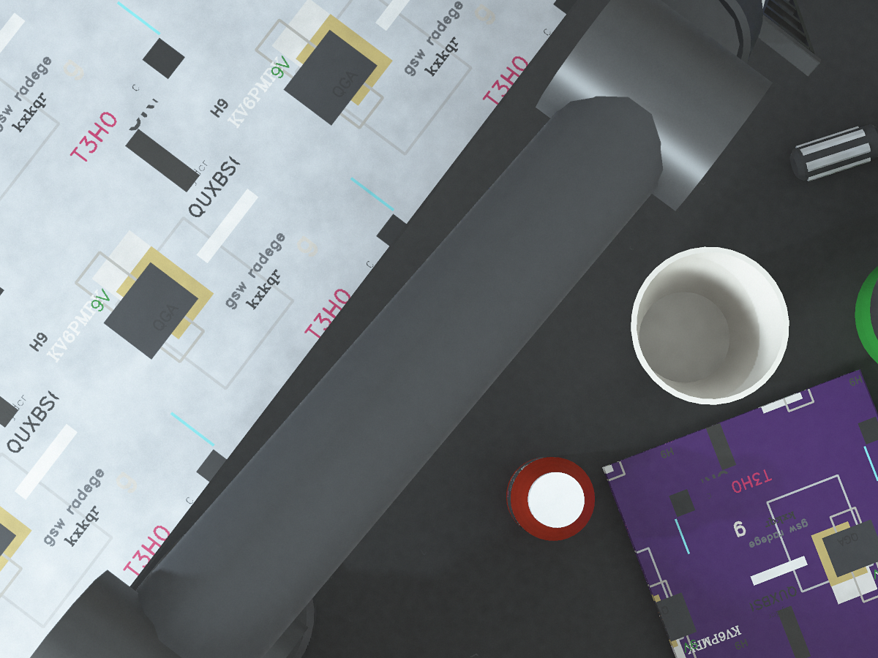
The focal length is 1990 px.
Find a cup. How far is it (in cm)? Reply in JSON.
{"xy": [710, 325], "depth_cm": 117.9}
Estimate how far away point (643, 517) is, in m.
1.16
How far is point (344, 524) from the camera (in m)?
0.78
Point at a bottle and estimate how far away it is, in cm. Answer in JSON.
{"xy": [550, 498], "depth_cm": 107.9}
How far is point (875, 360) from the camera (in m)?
1.18
